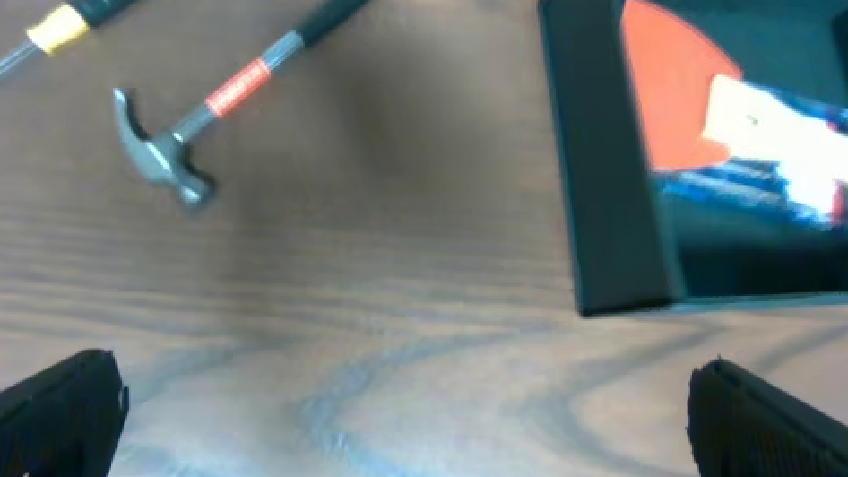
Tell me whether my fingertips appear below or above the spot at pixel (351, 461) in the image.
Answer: The fingertips appear above the spot at pixel (351, 461) in the image.
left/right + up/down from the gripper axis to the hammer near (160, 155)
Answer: To center the hammer near (160, 155) on the tool axis, the gripper moves 11.4 centimetres to the left and 3.4 centimetres down.
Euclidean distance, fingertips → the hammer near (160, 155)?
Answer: The gap between the jaw tips and the hammer near (160, 155) is about 21.2 centimetres.
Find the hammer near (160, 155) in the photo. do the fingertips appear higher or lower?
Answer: The fingertips are lower in the photo.
